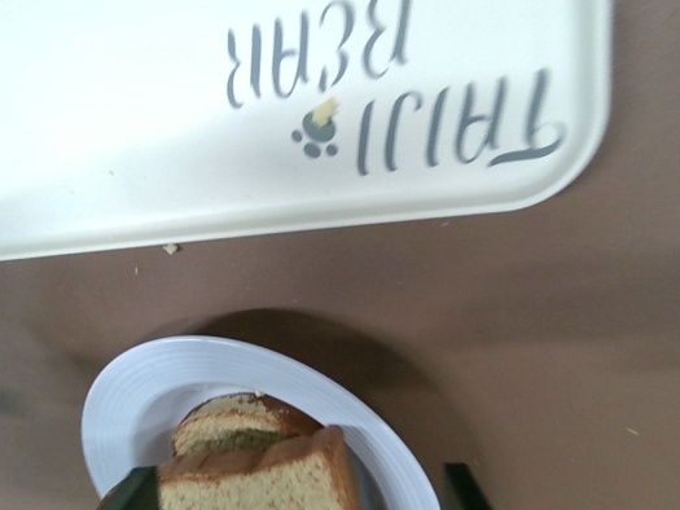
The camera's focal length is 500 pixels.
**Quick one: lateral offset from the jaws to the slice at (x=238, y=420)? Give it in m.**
Left by 0.040 m

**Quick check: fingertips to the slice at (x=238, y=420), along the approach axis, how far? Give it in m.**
0.101 m

